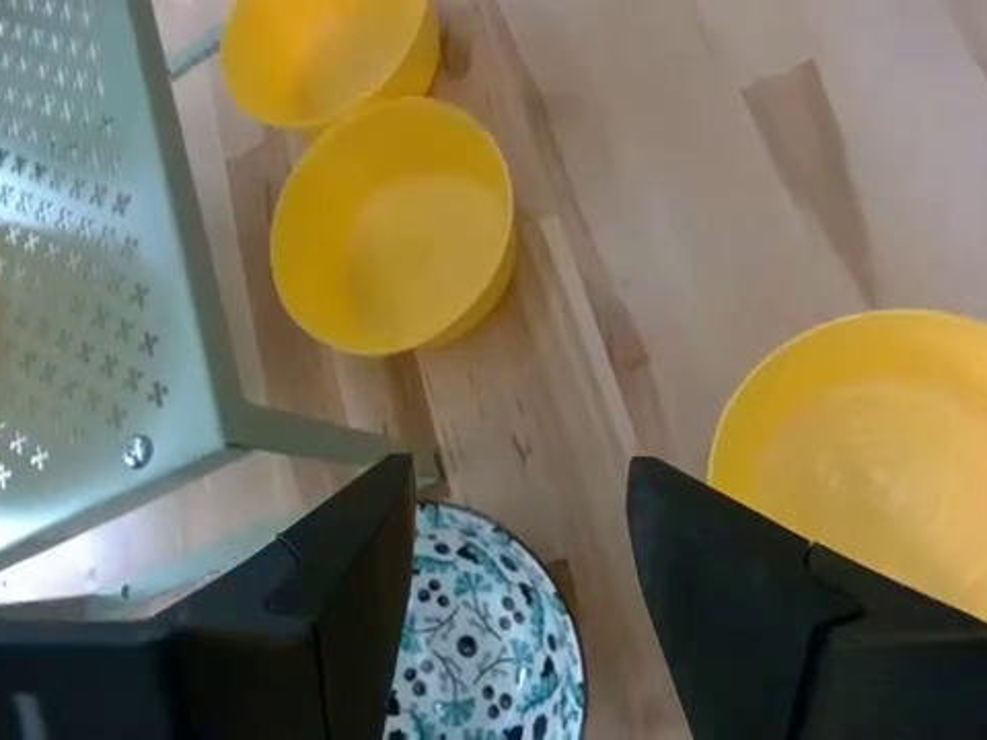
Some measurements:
**Question:** From the wrist camera view, how far is the yellow mini bowl at <391, 235> from the fingertips? (in centimeters) Round it. Use a full sentence.
**Answer:** The separation between the fingertips and the yellow mini bowl at <391, 235> measures 26 centimeters.

**Question:** To grab the top yellow bowl at <317, 54>, do I steer left or right? Use a full sentence.
**Answer:** Relative to the gripper, the top yellow bowl at <317, 54> is on the left.

**Question:** If we only count the gripper's forward direction, how far is the top yellow bowl at <317, 54> from the fingertips? (in centimeters) Round it. Use a full sentence.
**Answer:** Only counting the approach direction, the top yellow bowl at <317, 54> is forward of the fingertip plane by 33 centimeters.

**Question:** Under 26 centimeters from my fingertips to the patterned bowl at <492, 667>? Yes or no?
**Answer:** Yes.

**Question:** My camera shows the top yellow bowl at <317, 54>; should I move up or down in this frame to point straight at it? Use a full sentence.
**Answer:** In the gripper's camera frame, the direction toward the top yellow bowl at <317, 54> is up.

